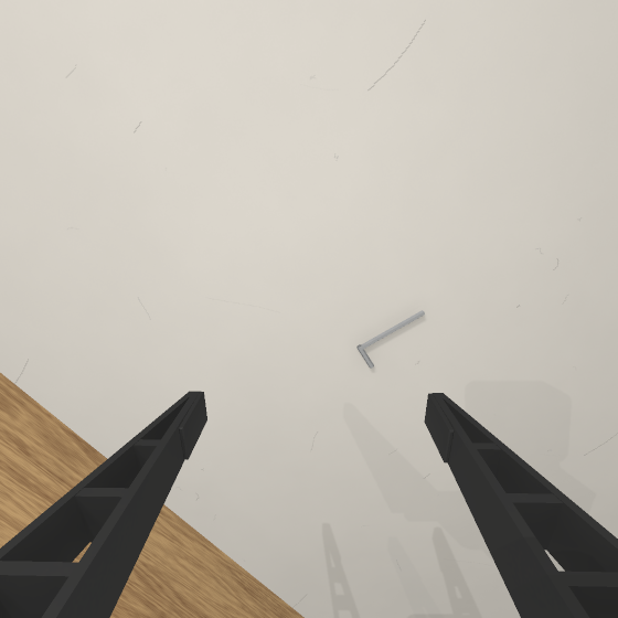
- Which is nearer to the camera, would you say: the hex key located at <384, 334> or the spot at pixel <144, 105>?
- The spot at pixel <144, 105> is closer.
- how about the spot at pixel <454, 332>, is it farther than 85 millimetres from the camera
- Yes.
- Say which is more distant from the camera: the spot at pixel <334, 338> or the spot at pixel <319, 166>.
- Looks like the spot at pixel <334, 338>.
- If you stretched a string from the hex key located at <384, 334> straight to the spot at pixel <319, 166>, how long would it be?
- Roughly 98 millimetres in a straight line.
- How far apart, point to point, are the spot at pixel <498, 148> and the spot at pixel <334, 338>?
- Somewhere around 127 millimetres.
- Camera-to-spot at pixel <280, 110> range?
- 151 millimetres.
